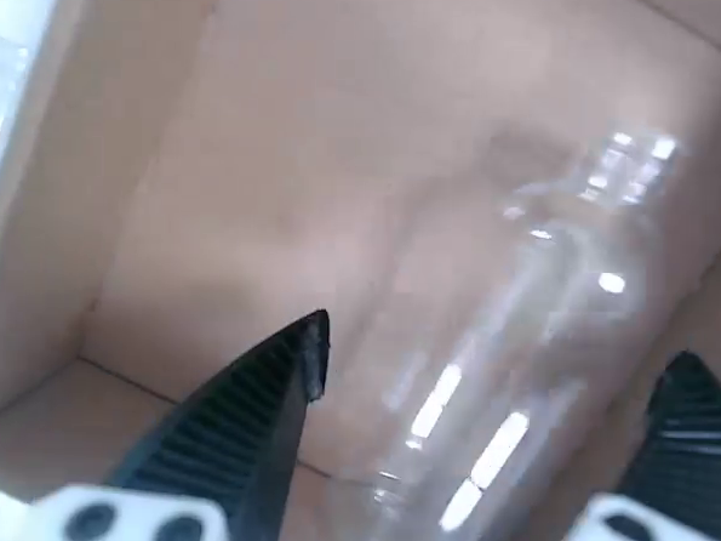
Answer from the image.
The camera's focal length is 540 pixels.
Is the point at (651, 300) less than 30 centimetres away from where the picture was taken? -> Yes
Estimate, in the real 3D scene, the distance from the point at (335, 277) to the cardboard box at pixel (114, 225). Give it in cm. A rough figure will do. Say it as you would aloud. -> Six centimetres
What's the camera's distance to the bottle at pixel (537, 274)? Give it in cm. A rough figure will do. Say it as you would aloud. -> Fifteen centimetres
